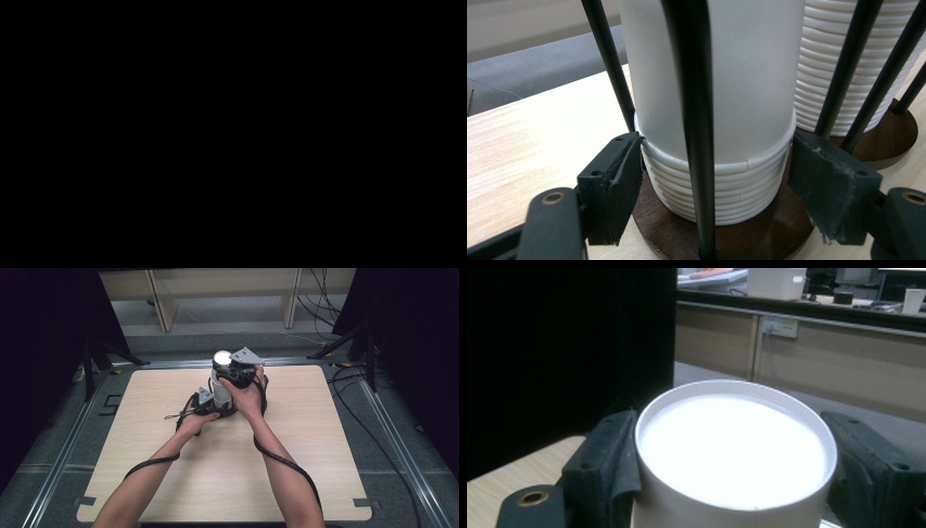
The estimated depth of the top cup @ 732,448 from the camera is 8.1 cm.
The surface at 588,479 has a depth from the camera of 6.4 cm.
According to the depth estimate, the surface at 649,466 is 7.2 cm from the camera.
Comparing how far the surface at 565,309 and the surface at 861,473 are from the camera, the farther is the surface at 565,309.
